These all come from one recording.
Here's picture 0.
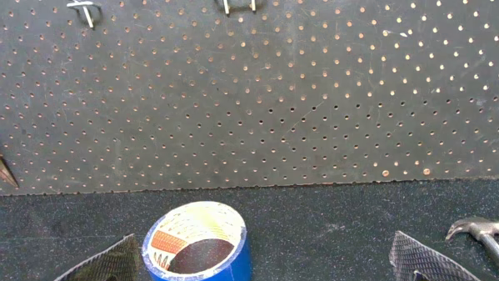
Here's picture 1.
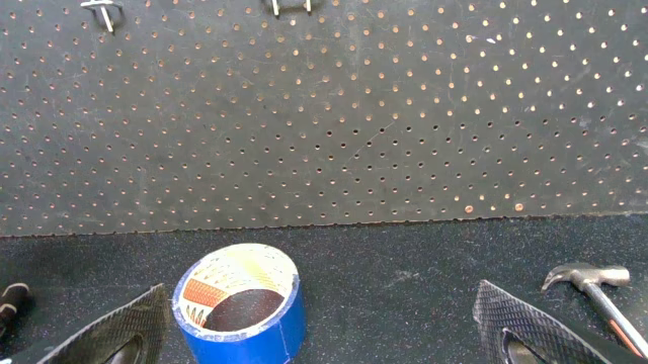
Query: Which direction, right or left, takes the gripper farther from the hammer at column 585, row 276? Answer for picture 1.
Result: Left.
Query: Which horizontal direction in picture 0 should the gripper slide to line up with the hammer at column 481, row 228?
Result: Right.
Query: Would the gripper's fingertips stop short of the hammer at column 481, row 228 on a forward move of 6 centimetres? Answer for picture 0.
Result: Yes.
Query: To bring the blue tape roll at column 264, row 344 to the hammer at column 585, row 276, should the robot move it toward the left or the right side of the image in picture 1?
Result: Right.
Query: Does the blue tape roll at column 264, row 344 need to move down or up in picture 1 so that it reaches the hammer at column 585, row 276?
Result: Up.
